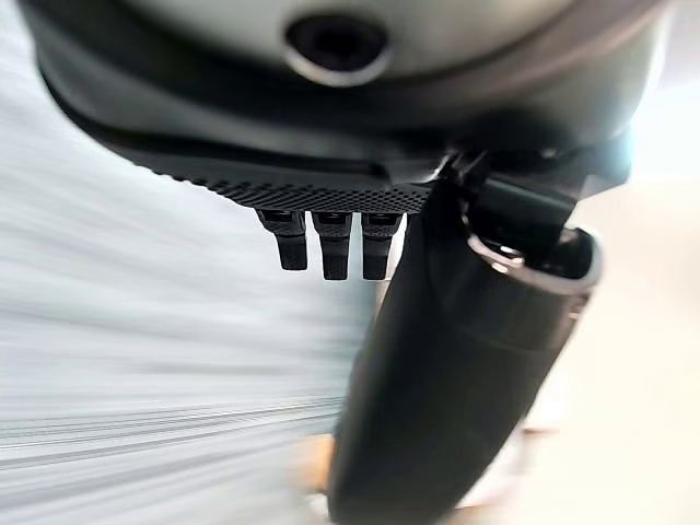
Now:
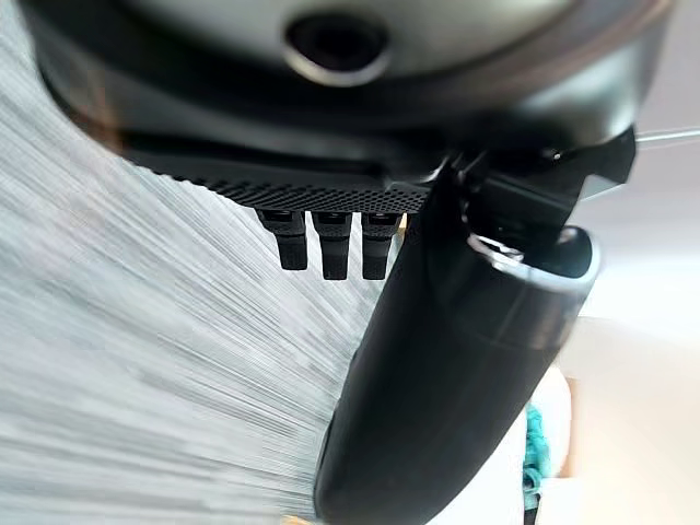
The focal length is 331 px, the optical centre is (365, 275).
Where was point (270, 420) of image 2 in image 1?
[281, 372]
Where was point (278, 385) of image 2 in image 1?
[276, 342]
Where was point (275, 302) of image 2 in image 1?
[245, 272]
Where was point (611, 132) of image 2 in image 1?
on the gripper
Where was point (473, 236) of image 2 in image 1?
on the gripper
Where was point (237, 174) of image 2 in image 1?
on the gripper
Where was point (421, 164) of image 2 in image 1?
on the gripper
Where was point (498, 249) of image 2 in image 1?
on the gripper
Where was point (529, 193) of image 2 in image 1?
on the gripper
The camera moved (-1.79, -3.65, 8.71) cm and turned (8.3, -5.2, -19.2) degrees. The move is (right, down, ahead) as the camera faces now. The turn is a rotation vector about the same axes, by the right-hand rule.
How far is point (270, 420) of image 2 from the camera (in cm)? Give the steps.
In image 1: (281, 372)
Lens distortion: small
Without the rotation = (281, 372) rotated by (-8.3, 5.2, 19.2) degrees = (273, 393)
Disparity in y = 393 - 420 = -27 px
Pixels from centre = 393 - 275 = 118 px
Depth = (focal length * move down - pixels from centre * move ahead) / disparity = (331 * (-3.65) - 118 * 8.71) / (-27) = (-1208.15 - 1027.78) / (-27) = -2235.93 / (-27) = 82.8 cm
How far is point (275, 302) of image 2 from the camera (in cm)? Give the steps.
In image 1: (245, 272)
Lens distortion: small
Without the rotation = (245, 272) rotated by (-8.3, 5.2, 19.2) degrees = (277, 285)
Disparity in y = 285 - 302 = -17 px
Pixels from centre = 285 - 275 = 10 px
Depth = (focal length * move down - pixels from centre * move ahead) / disparity = (331 * (-3.65) - 10 * 8.71) / (-17) = (-1208.15 - 87.1) / (-17) = -1295.25 / (-17) = 76.2 cm
